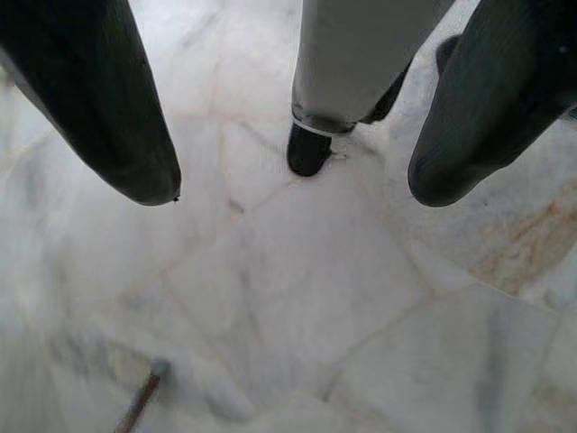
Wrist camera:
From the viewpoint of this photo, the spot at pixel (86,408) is 29 inches away.
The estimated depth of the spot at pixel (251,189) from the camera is 26 inches.
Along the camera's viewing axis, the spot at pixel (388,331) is 26 inches out.
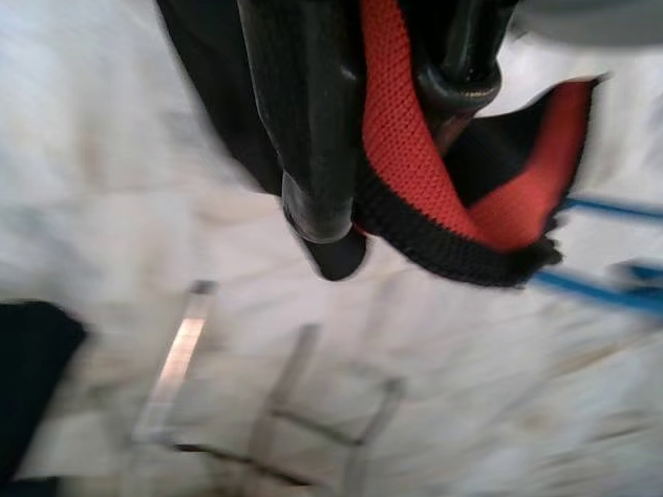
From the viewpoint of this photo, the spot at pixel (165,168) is 33 inches away.
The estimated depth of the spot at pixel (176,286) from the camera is 38 inches.
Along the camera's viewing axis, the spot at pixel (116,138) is 31 inches out.
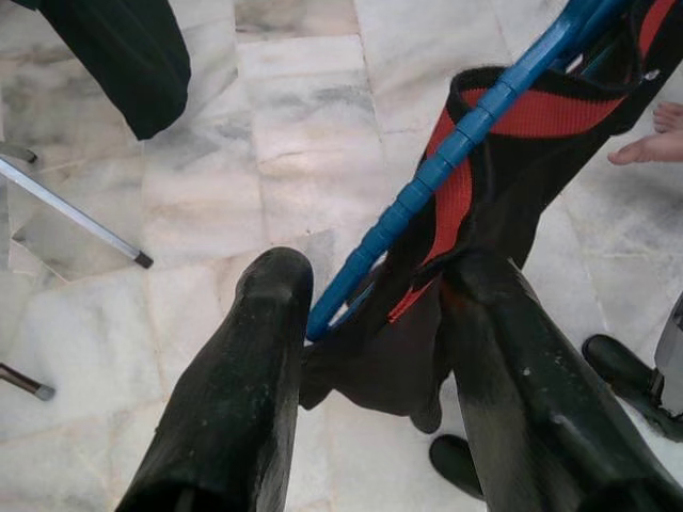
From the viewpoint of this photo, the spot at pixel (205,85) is 42 inches away.
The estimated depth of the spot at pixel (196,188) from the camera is 38 inches.
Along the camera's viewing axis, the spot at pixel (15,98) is 45 inches out.
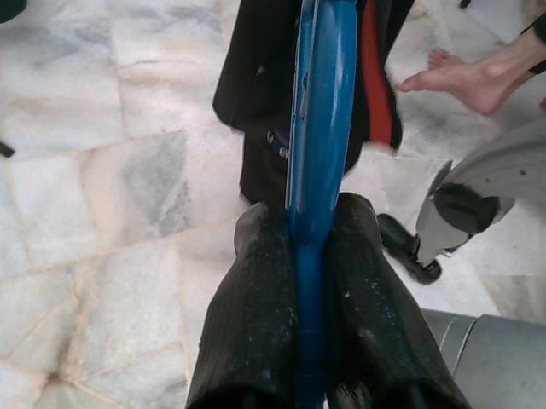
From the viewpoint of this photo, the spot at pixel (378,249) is 3 inches away.
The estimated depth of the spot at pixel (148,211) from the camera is 31 inches.
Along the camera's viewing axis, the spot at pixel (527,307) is 33 inches out.
